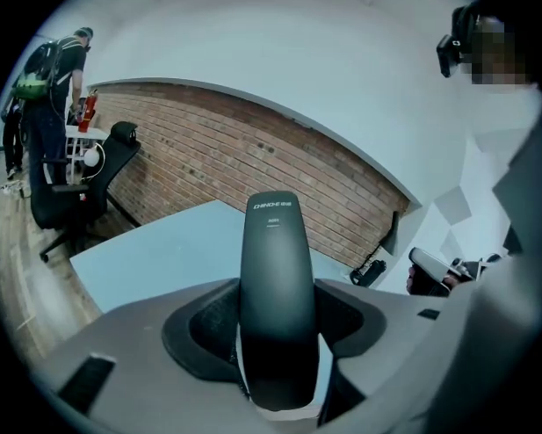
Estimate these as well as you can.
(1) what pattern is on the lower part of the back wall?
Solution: reddish-brown brick pattern
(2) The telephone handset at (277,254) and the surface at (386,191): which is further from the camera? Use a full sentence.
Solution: Between the telephone handset at (277,254) and the surface at (386,191), the object deeper in the scene is the surface at (386,191).
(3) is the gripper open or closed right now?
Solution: It's closed around a dark, elongated object.
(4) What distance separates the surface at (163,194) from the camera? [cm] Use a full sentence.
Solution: In this image, the depth of the surface at (163,194) is roughly 88.9 cm.
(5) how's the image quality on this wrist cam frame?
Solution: It's a bit soft, with strong fisheye distortion and dark corners.
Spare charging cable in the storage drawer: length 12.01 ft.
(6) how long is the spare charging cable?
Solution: The spare charging cable is 12.01 ft long.
